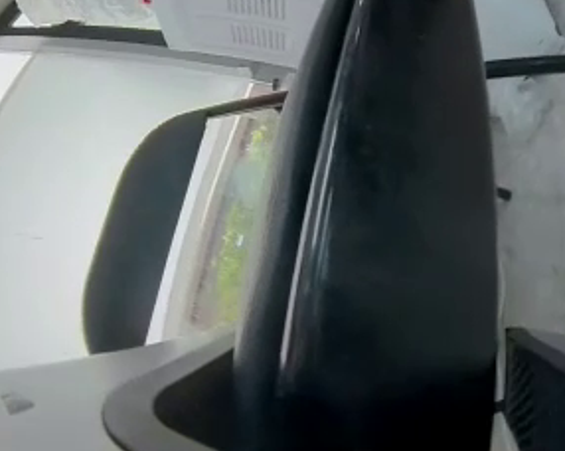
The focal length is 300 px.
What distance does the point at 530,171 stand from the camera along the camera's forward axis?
415 mm

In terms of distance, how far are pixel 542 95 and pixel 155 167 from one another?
69.6 centimetres

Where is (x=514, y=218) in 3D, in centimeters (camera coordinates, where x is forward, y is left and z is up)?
(45.4, -43.3, 0.2)

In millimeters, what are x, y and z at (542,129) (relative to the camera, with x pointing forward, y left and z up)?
(383, -459, 169)

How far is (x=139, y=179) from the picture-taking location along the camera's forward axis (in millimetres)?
500

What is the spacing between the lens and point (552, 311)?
339 millimetres

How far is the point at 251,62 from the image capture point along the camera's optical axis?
41.16 inches

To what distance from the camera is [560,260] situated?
33.3 cm

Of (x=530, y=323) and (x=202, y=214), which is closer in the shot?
(x=530, y=323)

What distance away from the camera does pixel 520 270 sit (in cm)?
42.5

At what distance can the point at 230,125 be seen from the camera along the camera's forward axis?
109.0cm

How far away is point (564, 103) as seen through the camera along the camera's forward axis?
328 millimetres

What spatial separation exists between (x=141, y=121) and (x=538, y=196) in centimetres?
126.6

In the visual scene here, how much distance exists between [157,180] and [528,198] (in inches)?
25.40

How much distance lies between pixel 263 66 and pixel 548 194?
1.017 m

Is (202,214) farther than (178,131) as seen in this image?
Yes

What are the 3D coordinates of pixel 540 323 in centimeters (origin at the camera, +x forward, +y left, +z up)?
(36.2, -40.1, -18.0)

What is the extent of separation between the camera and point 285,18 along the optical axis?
492 mm

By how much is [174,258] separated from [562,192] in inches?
39.77

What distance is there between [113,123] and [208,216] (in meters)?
0.544
